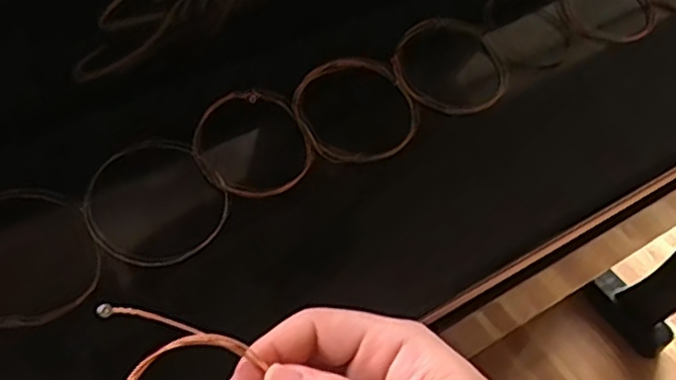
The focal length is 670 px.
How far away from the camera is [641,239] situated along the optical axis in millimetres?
1276

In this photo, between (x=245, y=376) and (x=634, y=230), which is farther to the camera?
(x=634, y=230)

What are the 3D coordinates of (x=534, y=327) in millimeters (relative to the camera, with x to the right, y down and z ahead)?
(344, 242, 1168)

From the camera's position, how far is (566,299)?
119.6cm

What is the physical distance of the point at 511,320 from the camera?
1179 mm

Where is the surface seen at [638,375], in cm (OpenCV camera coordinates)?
(49.8, 30.8, 110.8)

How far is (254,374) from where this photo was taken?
24.1cm

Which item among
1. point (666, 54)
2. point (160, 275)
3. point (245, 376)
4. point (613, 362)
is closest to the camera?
point (245, 376)

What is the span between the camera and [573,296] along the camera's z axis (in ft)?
3.925

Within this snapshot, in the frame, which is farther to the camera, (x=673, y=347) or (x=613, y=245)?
(x=613, y=245)

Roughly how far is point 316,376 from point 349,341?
0.020m

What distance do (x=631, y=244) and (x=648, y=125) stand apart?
0.653 m

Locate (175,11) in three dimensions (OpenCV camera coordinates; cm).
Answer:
(-8.8, -9.6, 36.1)

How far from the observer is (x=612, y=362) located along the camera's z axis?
1123 mm

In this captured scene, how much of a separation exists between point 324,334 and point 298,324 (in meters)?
0.011

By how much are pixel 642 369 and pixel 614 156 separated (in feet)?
1.754

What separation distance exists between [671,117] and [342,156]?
0.448 m

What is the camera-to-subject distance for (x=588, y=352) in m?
1.134

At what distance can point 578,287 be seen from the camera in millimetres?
1207

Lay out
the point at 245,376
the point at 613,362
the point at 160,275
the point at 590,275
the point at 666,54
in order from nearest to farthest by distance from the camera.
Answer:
the point at 245,376 < the point at 666,54 < the point at 160,275 < the point at 613,362 < the point at 590,275

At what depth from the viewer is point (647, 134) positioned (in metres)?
0.707

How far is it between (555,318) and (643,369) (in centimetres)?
15.9

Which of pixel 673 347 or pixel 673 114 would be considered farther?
pixel 673 347
